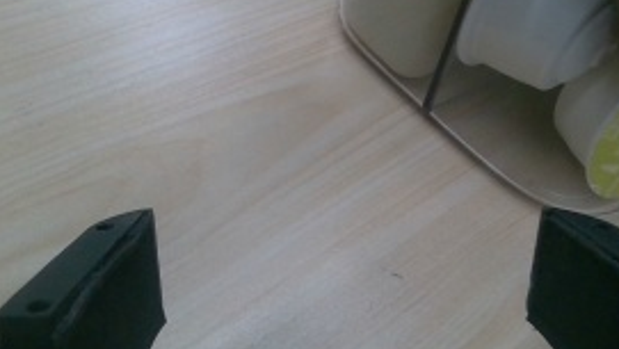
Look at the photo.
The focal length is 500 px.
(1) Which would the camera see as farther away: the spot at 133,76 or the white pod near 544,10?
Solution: the spot at 133,76
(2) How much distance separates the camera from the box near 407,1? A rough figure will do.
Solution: 7 inches
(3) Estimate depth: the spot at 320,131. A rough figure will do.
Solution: 7 inches
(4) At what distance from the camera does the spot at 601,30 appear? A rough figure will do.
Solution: 6 inches
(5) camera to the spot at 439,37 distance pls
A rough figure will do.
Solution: 7 inches
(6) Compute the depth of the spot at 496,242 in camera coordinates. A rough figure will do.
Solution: 7 inches
